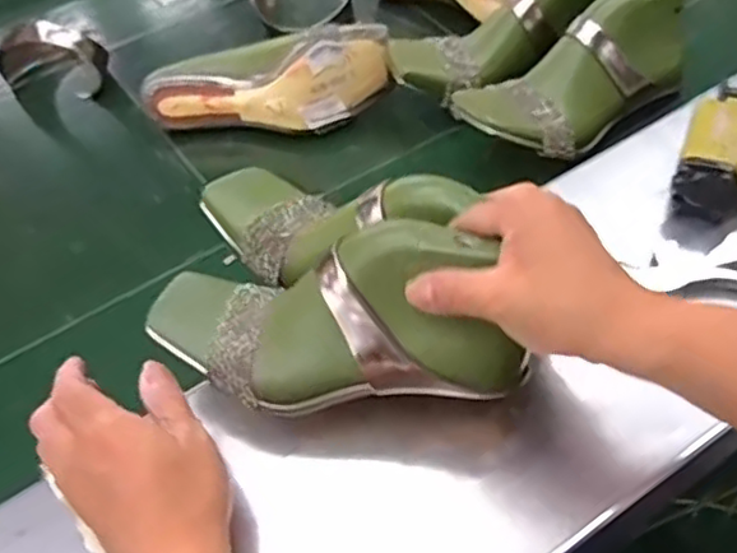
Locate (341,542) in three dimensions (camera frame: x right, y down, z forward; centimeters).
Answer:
(-1.9, 18.7, 51.4)

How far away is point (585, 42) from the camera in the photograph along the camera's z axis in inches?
26.13

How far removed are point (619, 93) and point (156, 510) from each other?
517 millimetres

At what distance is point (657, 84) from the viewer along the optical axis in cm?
69.3

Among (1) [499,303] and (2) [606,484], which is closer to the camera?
(1) [499,303]

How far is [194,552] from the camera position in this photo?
0.395m

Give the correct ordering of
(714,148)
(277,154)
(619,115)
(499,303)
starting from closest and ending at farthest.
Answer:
(499,303) < (714,148) < (619,115) < (277,154)

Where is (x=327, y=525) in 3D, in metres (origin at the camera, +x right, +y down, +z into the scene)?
(-0.029, 0.177, 0.522)

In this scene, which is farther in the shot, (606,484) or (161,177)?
(161,177)

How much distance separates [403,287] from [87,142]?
2.029 feet

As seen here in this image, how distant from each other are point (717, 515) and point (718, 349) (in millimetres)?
902

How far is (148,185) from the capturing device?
746 millimetres

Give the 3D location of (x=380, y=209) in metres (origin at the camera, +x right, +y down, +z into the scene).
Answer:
(0.010, -0.038, 0.478)

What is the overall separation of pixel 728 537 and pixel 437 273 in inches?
36.87

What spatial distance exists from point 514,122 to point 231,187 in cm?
24.4

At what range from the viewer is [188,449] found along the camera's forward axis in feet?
1.420

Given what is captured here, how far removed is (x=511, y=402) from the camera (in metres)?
0.508

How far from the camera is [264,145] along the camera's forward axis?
771 mm

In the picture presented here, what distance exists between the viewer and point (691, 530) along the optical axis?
1097mm

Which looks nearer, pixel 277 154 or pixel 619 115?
pixel 619 115

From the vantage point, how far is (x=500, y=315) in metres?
0.399

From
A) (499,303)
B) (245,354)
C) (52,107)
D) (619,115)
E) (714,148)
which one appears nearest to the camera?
(499,303)

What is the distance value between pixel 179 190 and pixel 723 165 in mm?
471
